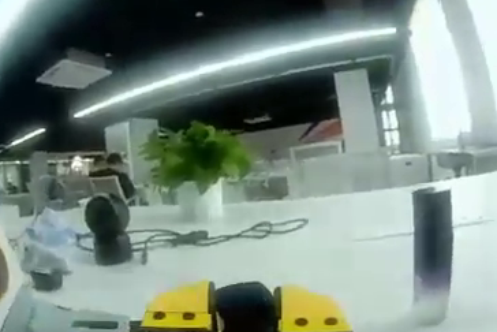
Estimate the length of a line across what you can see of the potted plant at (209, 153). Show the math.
Physical span ≈ 25.3 cm
Opposite edges: (170, 187), (233, 134)
Apparent span = √((233 − 170)² + (187 − 134)²) = 82 px
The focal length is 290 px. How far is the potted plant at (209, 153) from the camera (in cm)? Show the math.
Distance = focal length × physical span / apparent span = 290 × 25.3 / 82 = 89.5 cm
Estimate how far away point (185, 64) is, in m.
3.936
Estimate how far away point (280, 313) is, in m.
0.083
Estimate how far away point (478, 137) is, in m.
1.949
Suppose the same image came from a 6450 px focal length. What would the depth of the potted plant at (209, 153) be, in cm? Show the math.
Distance = focal length × physical span / apparent span = 6450 × 25.3 / 82 = 1990.1 cm
